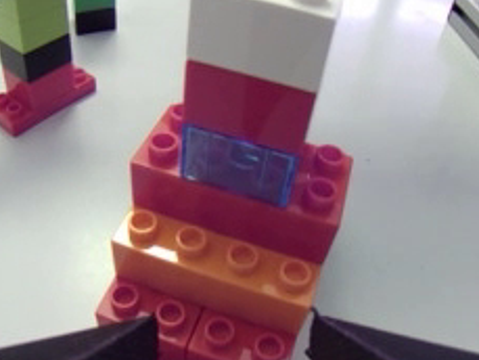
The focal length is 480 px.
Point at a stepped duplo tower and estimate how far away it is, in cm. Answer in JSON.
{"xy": [235, 174], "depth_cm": 12.7}
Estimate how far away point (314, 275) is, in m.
0.14
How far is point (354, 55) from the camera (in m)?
0.35
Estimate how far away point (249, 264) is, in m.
0.14
